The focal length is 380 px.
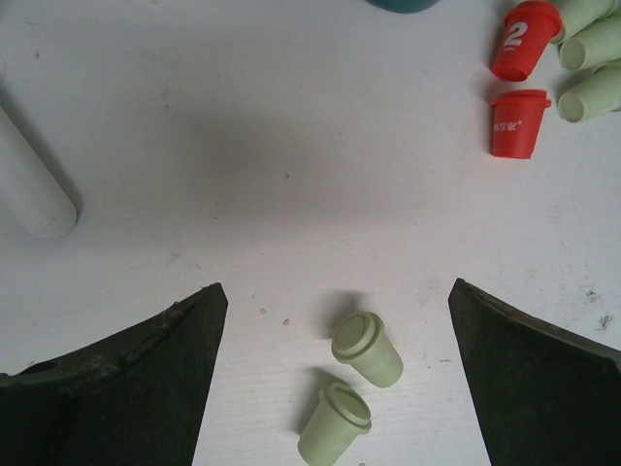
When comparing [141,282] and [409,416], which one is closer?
[141,282]

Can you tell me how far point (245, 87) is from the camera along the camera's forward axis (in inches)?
9.00

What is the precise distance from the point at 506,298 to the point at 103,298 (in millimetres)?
272

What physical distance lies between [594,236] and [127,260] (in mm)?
341

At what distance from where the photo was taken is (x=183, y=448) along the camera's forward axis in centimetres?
10.7

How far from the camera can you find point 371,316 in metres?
0.230

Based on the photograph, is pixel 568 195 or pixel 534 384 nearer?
pixel 534 384

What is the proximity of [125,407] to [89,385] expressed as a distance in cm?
1.4

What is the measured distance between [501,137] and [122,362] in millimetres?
263

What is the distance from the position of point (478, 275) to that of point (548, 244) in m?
0.066

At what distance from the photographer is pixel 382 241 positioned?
0.254 meters

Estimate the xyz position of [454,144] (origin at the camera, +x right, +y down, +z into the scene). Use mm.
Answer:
(100, -63, 265)

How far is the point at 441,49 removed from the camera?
260mm

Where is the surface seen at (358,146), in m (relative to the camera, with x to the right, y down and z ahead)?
(0.031, -0.058, 0.247)

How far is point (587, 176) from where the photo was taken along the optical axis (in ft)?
0.969

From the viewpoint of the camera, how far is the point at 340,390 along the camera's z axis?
0.787 ft

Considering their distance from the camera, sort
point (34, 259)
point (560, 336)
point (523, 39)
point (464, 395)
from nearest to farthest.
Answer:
point (560, 336)
point (34, 259)
point (523, 39)
point (464, 395)

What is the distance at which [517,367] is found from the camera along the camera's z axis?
95 mm

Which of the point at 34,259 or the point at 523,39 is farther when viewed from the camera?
the point at 523,39

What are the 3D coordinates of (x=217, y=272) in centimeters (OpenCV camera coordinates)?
(-5.6, 2.3, 22.8)

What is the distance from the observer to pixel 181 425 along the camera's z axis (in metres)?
0.104

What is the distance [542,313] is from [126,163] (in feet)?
1.015

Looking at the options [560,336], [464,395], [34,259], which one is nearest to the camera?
[560,336]
